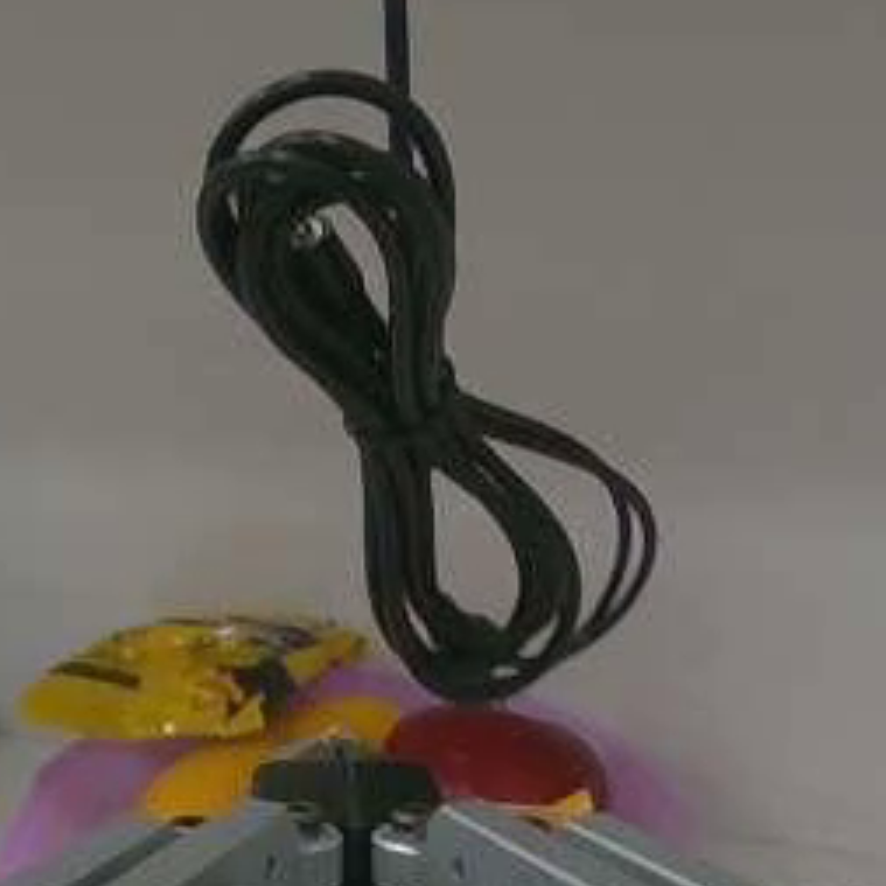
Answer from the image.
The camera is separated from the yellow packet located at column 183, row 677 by 0.478 m.
